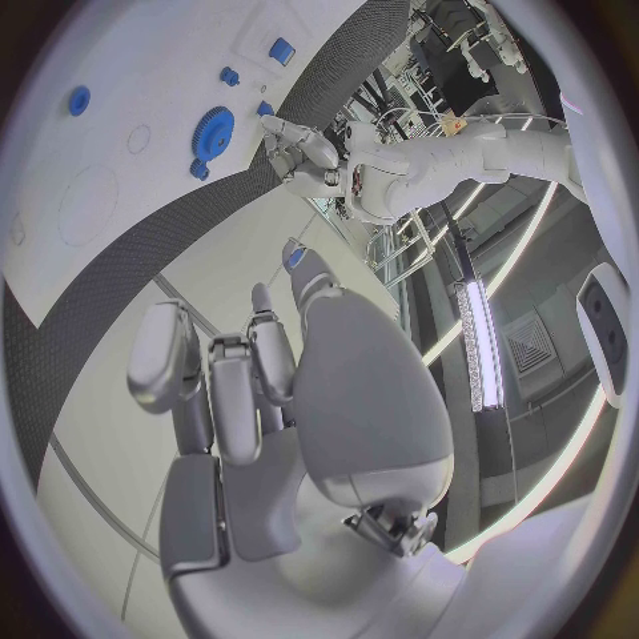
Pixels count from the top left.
Of the surface at (463, 378) and the surface at (457, 268), the one nearer the lens is the surface at (463, 378).
Along the camera's viewing axis, the surface at (333, 238) is 1.3 m out.
How much farther the surface at (447, 385) is than the surface at (240, 230) from the camera: 1.0 m.
The photo places the surface at (214, 214) at a depth of 0.4 m.
The surface at (434, 332) has a depth from the camera of 2.2 m.
The vector from the surface at (463, 378) to the surface at (214, 214) has a length of 2.6 m.
The distance from the surface at (457, 268) to the surface at (447, 385) is 1.5 m.
